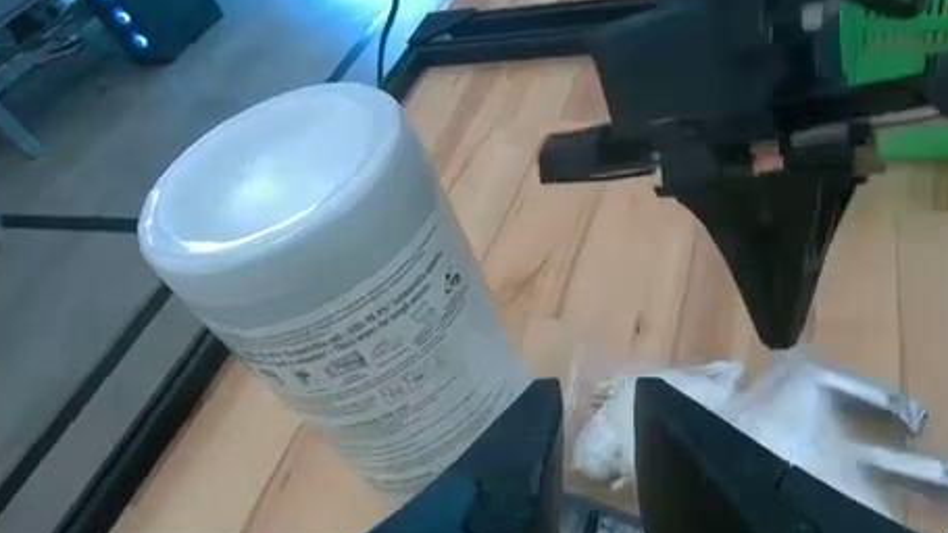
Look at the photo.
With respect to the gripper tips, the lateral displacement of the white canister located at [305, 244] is 86 millimeters left.
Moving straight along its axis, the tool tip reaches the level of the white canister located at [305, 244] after 110 millimeters.
